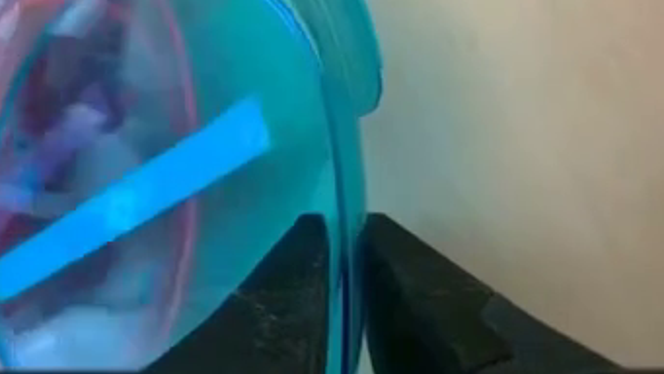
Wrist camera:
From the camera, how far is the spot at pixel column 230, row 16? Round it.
~14 cm
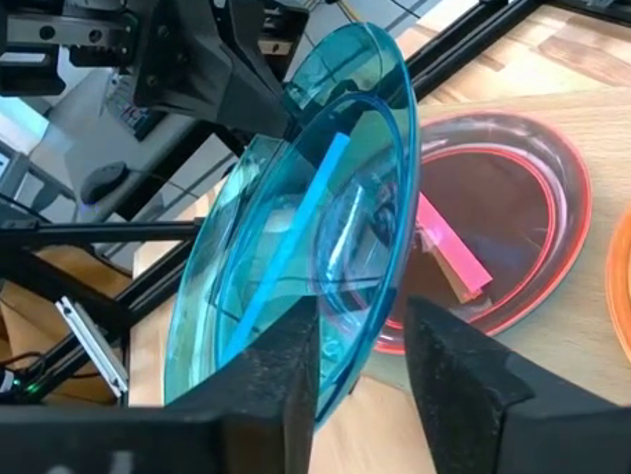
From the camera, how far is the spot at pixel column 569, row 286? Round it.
~19 cm
